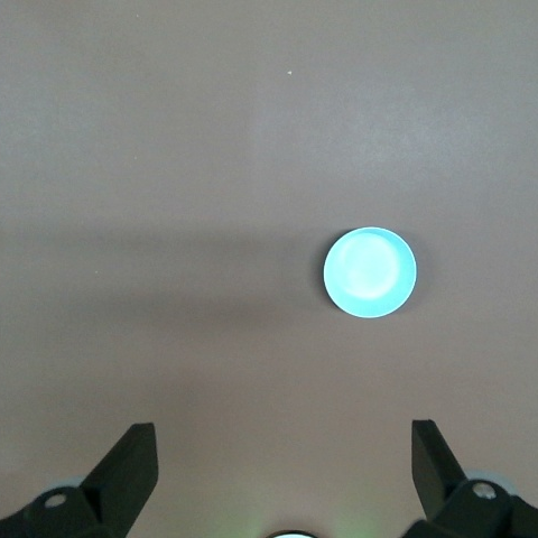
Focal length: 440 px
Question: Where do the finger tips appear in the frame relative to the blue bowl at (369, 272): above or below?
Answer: below

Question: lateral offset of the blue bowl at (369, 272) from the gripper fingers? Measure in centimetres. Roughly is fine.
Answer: right 9 cm

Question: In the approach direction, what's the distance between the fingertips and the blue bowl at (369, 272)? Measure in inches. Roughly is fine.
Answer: approximately 17 in

